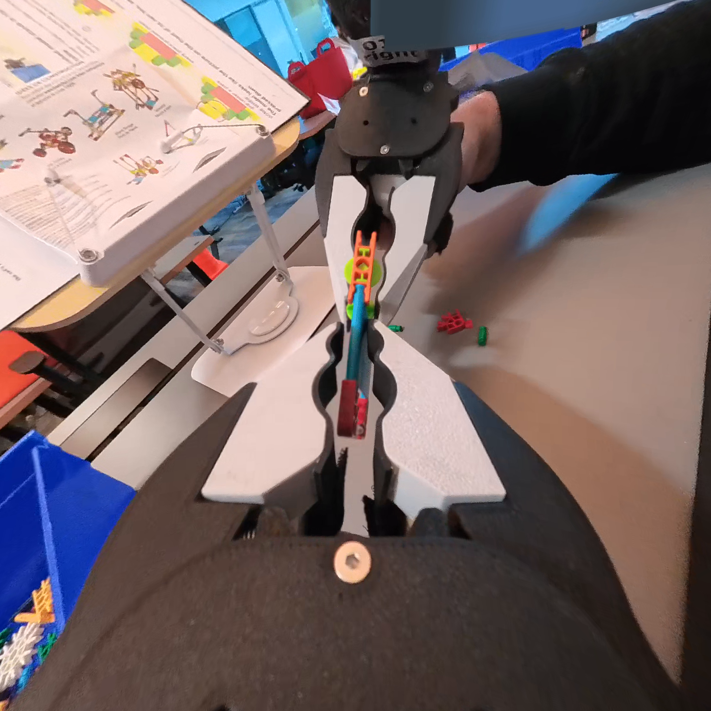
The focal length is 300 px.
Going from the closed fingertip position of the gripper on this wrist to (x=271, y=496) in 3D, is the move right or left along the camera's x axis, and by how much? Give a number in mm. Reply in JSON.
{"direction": "left", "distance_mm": 18}

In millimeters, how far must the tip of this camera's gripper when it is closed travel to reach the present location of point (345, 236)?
76

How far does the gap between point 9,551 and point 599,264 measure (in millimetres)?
550

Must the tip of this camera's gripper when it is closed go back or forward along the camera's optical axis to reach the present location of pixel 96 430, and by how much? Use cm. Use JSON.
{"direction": "forward", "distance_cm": 26.4}

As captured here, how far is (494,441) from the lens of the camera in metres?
0.075

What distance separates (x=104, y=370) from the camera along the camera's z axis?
115.3 cm

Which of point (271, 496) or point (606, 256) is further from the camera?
point (606, 256)

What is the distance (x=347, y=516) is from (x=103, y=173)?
33.7cm

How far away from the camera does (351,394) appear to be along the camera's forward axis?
0.126 m

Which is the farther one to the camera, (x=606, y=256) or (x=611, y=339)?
(x=606, y=256)

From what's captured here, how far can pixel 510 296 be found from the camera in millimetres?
266

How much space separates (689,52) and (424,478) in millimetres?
369

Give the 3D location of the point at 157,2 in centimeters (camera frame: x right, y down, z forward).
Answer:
(-20.9, -37.4, 31.5)

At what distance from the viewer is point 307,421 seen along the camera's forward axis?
8.1cm

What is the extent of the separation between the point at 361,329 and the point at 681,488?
6.90 inches

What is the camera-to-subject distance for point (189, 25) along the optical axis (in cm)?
31.7

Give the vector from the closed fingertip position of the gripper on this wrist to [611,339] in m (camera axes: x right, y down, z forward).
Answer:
(0.177, 0.005, 0.054)

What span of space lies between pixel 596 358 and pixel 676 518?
9.7 centimetres

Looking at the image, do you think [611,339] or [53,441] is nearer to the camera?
[611,339]

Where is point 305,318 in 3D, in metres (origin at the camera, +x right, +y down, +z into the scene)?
(-0.062, -0.046, 0.373)

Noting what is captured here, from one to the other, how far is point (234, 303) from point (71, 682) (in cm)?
50.0

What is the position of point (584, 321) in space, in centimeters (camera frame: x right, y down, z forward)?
(17.1, -2.5, 22.2)

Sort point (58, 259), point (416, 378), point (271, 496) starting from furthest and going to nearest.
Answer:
point (58, 259) > point (416, 378) > point (271, 496)

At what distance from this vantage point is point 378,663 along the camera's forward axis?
3.9cm

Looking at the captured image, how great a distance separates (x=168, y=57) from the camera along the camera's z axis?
0.994 ft

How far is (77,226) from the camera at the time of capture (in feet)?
0.746

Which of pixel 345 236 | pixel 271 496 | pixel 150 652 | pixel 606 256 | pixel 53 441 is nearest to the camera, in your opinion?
pixel 150 652
